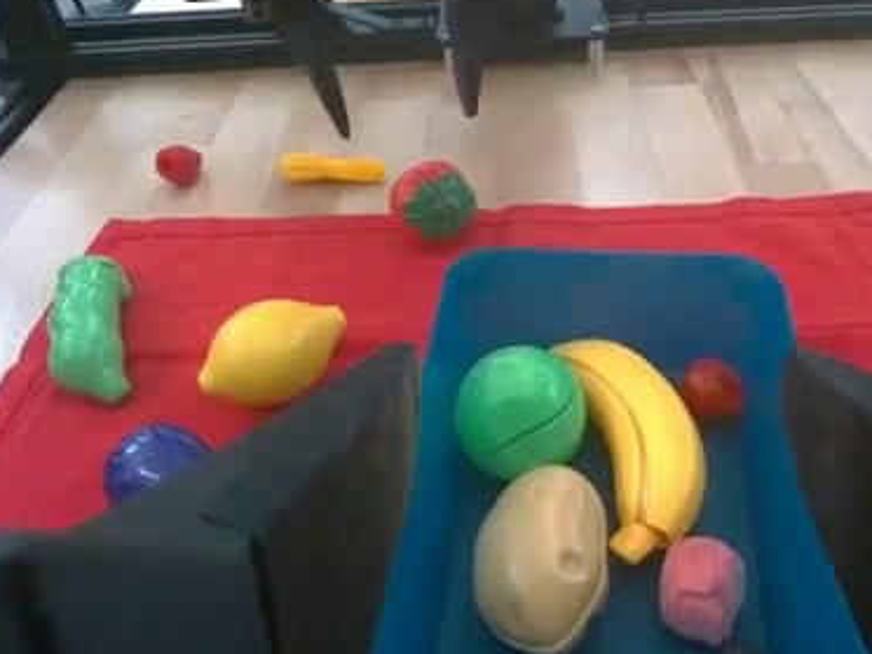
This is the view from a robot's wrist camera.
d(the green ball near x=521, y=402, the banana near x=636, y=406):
0.044 m.
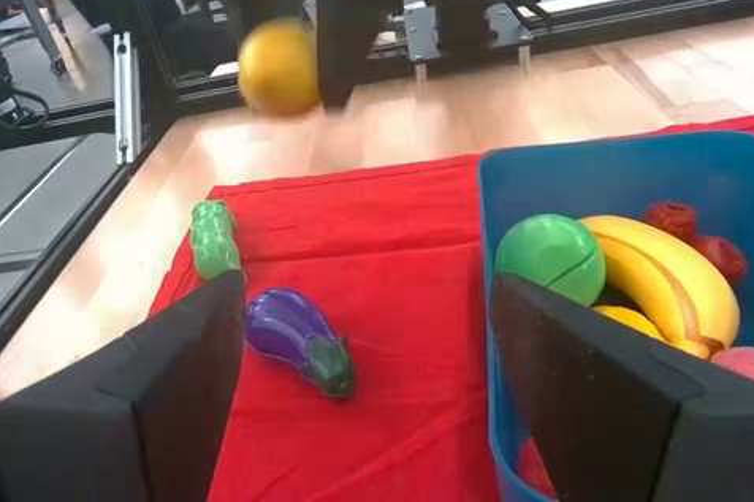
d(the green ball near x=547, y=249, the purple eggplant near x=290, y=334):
0.127 m.
